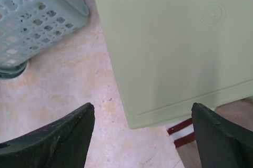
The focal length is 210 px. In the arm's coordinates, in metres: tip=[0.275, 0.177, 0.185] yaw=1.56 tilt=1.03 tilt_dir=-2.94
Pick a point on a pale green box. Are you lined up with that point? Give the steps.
Pale green box: pixel (212, 30)
Where the gripper would land if lowered straight down: (170, 106)
Error right in the image ≈ 0.048 m
Error up in the image ≈ 0.082 m
Image right, in the arm's axes = (cos(yaw), sin(yaw)) = (cos(1.56), sin(1.56)) = (0.011, 1.000)
Image up, in the arm's axes = (-sin(yaw), cos(yaw)) = (-1.000, 0.011)
Move = error right × image right + error up × image up = 0.048 × (0.011, 1.000) + 0.082 × (-1.000, 0.011) = (-0.081, 0.049) m
Goal = tip + move = (0.275, 0.177) + (-0.081, 0.049) = (0.194, 0.226) m
Length of the move = √((-0.081)² + 0.049²) = 0.095 m
Lined up (within 0.02 m)? 0.095 ≥ 0.02, so no
